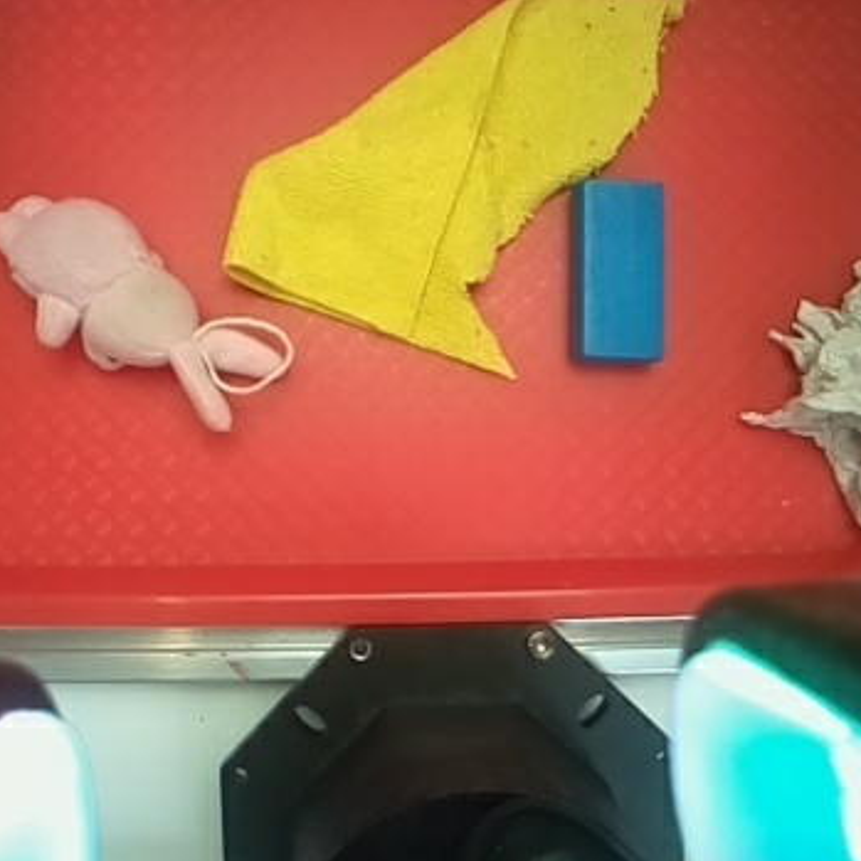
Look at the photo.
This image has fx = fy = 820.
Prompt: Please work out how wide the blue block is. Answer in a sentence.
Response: The physical width of the blue block comes out to 3.2 cm.

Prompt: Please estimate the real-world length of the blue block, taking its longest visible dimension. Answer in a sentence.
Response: The real-world length of the blue block comes to approximately 6.2 cm.

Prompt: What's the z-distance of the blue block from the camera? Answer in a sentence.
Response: As far as I can tell, the blue block is 27.4 cm from the camera.

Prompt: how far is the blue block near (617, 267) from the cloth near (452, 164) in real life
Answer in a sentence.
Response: The distance of the cloth from the blue block is about 6.6 cm.

